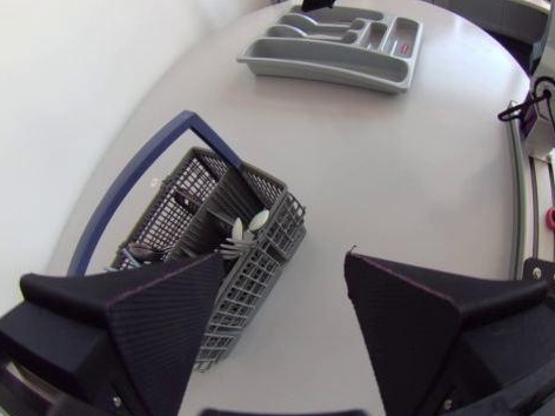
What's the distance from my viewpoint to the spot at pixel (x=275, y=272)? Approx. 32.2 centimeters
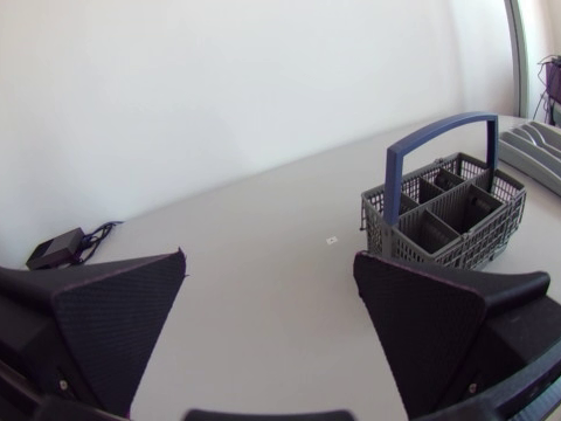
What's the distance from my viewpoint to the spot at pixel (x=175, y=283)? Approx. 9.3 centimeters
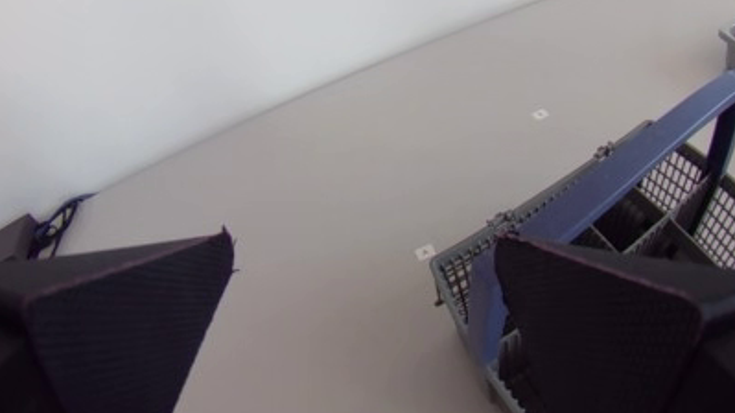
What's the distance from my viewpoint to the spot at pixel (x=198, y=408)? Approx. 36.7 centimeters
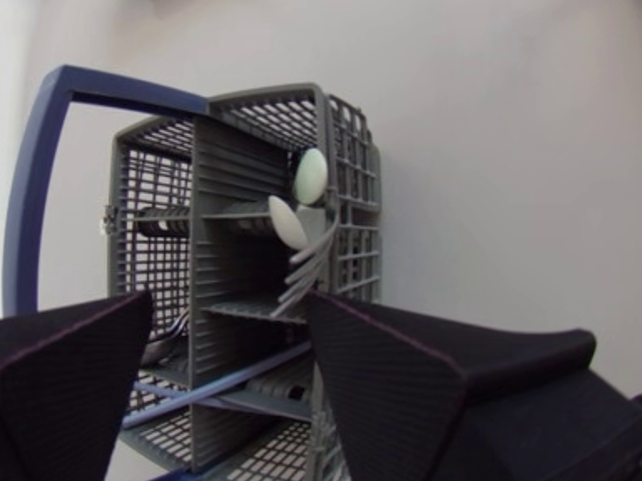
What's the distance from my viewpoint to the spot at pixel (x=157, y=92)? Approx. 15.2 centimeters
